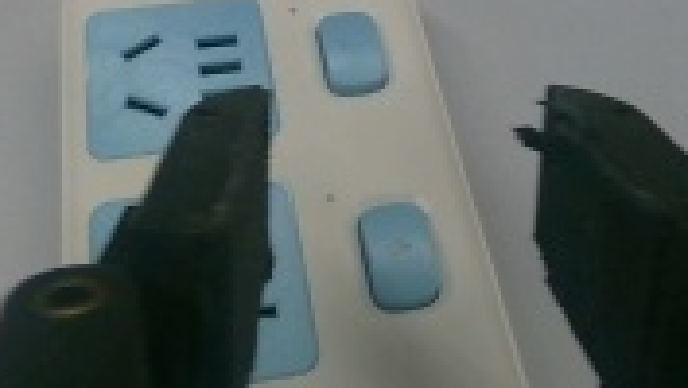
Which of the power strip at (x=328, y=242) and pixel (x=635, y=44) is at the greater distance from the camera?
pixel (x=635, y=44)

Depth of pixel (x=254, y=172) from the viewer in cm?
about 9 cm

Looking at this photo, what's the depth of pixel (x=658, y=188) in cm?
about 8 cm

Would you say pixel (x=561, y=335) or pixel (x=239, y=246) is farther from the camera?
pixel (x=561, y=335)

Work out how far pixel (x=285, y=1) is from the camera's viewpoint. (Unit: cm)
about 16 cm

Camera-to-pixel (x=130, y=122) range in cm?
about 15 cm

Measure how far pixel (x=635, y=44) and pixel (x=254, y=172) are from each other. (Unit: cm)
about 14 cm

